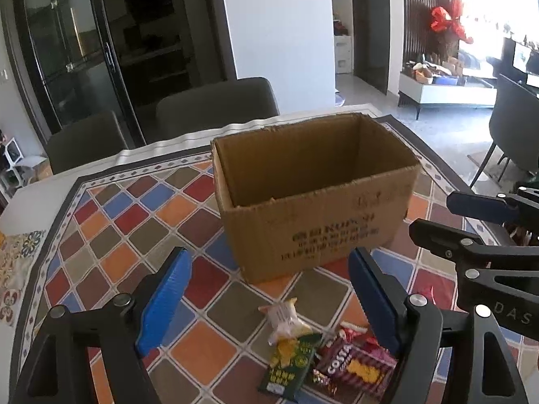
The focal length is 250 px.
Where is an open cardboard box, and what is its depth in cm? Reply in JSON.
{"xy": [313, 193], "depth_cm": 22.9}
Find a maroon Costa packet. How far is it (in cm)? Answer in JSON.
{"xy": [353, 363], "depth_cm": 20.3}
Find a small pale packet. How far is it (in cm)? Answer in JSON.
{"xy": [285, 318], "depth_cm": 25.1}
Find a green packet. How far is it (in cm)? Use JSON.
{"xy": [293, 359], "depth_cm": 22.2}
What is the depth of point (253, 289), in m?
0.317
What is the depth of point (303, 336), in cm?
24.4
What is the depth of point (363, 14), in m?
2.662
